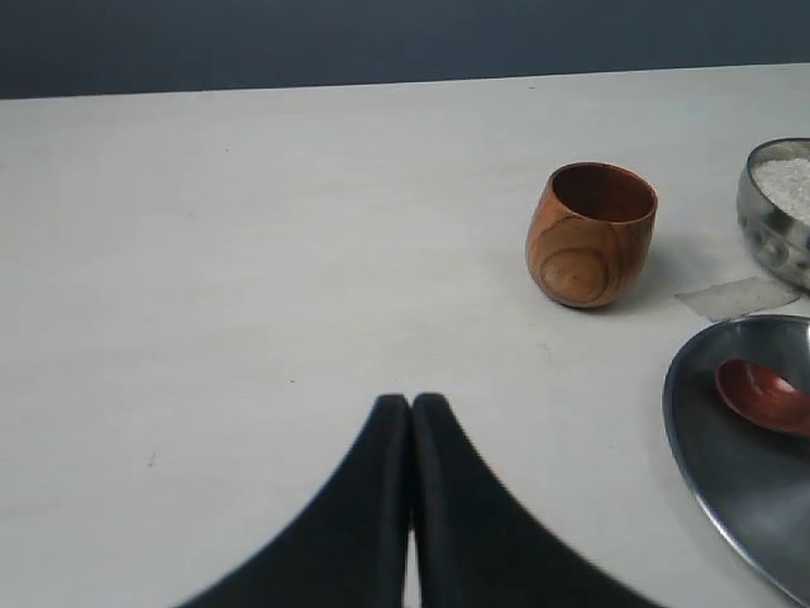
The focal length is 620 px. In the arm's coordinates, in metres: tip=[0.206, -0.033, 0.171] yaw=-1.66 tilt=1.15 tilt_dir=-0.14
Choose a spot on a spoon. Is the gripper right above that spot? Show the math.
Spoon: at (763, 397)
Spot straight below the gripper: below the picture
Gap right in the picture ≈ 0.220 m
Gap up in the picture ≈ 0.142 m
Picture right, in the arm's axes = (cos(yaw), sin(yaw)) = (cos(-1.66), sin(-1.66)) = (-0.089, -0.996)
Picture up, in the arm's axes = (-sin(yaw), cos(yaw)) = (0.996, -0.089)
Move = gap right × picture right + gap up × picture up = 0.220 × (-0.089, -0.996) + 0.142 × (0.996, -0.089) = (0.122, -0.232) m
Target = tip + move = (0.206, -0.033) + (0.122, -0.232) = (0.328, -0.265) m
Length of the move = √(0.122² + (-0.232)²) = 0.262 m
Lined up (within 0.02 m)? 0.262 ≥ 0.02, so no
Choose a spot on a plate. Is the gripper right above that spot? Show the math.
Plate: at (715, 443)
Spot straight below the gripper: below the picture
Gap right in the picture ≈ 0.186 m
Gap up in the picture ≈ 0.115 m
Picture right, in the arm's axes = (cos(yaw), sin(yaw)) = (cos(-1.66), sin(-1.66)) = (-0.089, -0.996)
Picture up, in the arm's axes = (-sin(yaw), cos(yaw)) = (0.996, -0.089)
Move = gap right × picture right + gap up × picture up = 0.186 × (-0.089, -0.996) + 0.115 × (0.996, -0.089) = (0.098, -0.195) m
Target = tip + move = (0.206, -0.033) + (0.098, -0.195) = (0.304, -0.228) m
Length of the move = √(0.098² + (-0.195)²) = 0.218 m
Lined up (within 0.02 m)? 0.218 ≥ 0.02, so no
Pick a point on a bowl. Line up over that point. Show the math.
Bowl: at (768, 234)
Spot straight below the gripper: below the picture
Gap right in the picture ≈ 0.255 m
Gap up in the picture ≈ 0.251 m
Picture right, in the arm's axes = (cos(yaw), sin(yaw)) = (cos(-1.66), sin(-1.66)) = (-0.089, -0.996)
Picture up, in the arm's axes = (-sin(yaw), cos(yaw)) = (0.996, -0.089)
Move = gap right × picture right + gap up × picture up = 0.255 × (-0.089, -0.996) + 0.251 × (0.996, -0.089) = (0.227, -0.276) m
Target = tip + move = (0.206, -0.033) + (0.227, -0.276) = (0.433, -0.309) m
Length of the move = √(0.227² + (-0.276)²) = 0.357 m
Lined up before moving (within 0.02 m)? 0.357 ≥ 0.02, so no
